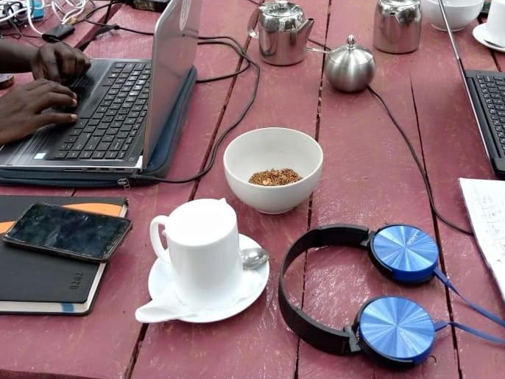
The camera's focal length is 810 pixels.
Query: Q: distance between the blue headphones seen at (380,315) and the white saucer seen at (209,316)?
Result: Around 19.0 centimetres.
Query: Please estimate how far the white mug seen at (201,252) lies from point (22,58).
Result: Around 67.1 centimetres.
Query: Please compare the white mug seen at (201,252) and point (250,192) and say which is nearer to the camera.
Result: The white mug seen at (201,252).
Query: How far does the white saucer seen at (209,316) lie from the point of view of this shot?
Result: Around 90.6 centimetres.
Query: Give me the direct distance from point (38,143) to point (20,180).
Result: Around 8.2 centimetres.
